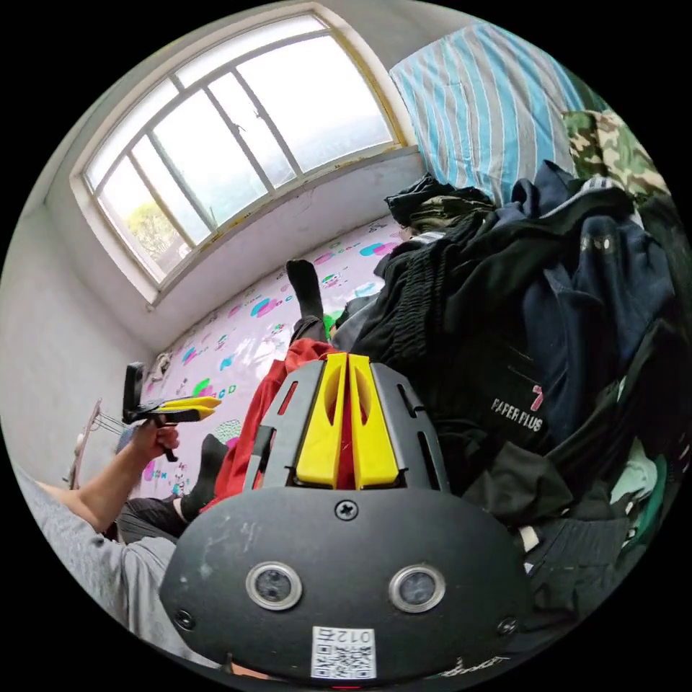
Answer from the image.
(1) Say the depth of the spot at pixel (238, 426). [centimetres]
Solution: 74.2 centimetres
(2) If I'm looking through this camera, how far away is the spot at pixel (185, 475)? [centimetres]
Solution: 67.2 centimetres
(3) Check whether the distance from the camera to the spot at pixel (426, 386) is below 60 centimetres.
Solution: Yes
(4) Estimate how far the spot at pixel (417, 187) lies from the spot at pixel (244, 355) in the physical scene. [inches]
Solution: 56.3 inches
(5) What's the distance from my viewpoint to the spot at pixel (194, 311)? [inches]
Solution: 72.8 inches
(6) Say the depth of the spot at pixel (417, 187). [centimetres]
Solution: 93.6 centimetres
